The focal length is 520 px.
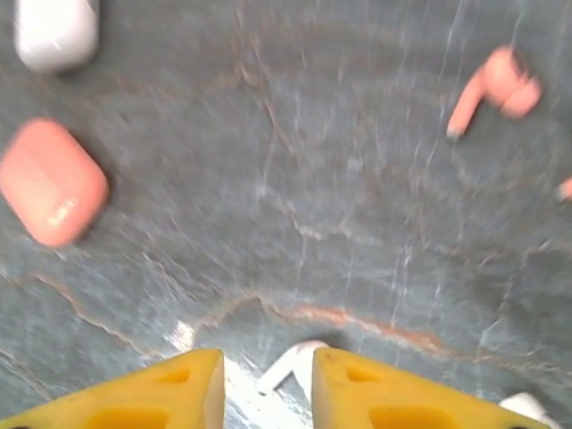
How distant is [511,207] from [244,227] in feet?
0.325

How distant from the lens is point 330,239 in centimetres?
19.8

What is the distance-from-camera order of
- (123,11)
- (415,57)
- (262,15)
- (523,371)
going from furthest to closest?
(123,11) → (262,15) → (415,57) → (523,371)

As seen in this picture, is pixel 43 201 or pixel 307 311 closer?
pixel 307 311

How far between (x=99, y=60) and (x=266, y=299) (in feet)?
0.490

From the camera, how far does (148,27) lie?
246 mm

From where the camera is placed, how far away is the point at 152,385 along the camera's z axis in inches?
3.00

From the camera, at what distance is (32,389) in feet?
0.806

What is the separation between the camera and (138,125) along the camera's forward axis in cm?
24.0

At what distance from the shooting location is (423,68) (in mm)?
192

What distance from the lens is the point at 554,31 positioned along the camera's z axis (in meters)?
0.176

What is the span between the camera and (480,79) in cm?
17.5

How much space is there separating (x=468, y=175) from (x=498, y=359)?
6.1cm

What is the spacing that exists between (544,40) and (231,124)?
122 mm

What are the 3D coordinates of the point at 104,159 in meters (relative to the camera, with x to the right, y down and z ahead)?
(-0.087, -0.027, 0.246)

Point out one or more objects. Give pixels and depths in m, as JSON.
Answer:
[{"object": "white earbud", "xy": [295, 364], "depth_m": 0.196}]

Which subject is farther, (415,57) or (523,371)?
(415,57)

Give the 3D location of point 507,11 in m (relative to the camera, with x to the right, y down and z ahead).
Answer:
(0.079, -0.072, 0.183)
